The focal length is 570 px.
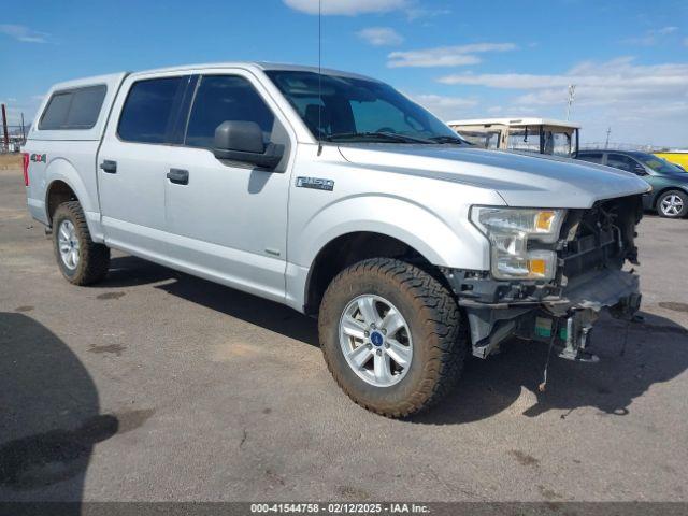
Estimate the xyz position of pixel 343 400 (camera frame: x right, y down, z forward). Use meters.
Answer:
(0.00, 0.88, 3.51)

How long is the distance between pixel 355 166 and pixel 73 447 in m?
2.11

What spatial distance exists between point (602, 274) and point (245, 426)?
7.83 ft

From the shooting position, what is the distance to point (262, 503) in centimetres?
251

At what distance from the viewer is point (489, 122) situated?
14516 mm

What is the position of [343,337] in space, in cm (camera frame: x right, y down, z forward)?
(0, 48, 344)

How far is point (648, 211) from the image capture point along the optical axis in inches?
569

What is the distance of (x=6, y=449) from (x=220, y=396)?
114 cm

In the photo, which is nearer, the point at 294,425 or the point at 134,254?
the point at 294,425

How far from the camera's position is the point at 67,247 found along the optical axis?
594cm

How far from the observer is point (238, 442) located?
118 inches

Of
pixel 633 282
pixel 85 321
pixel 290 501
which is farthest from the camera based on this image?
pixel 85 321

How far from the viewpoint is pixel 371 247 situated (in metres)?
3.69

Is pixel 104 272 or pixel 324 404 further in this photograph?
pixel 104 272

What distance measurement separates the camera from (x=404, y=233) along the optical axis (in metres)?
3.02

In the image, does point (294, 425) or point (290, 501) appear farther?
point (294, 425)

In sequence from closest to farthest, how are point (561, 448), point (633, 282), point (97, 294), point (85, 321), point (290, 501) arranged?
point (290, 501), point (561, 448), point (633, 282), point (85, 321), point (97, 294)

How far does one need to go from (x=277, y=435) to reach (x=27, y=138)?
5140mm

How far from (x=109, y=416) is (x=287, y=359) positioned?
4.24ft

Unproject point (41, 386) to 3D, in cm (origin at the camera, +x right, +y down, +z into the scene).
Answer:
(-190, 80, 358)

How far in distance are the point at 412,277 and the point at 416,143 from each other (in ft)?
4.32

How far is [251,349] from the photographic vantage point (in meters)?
4.29

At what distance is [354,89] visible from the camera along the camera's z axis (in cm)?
440
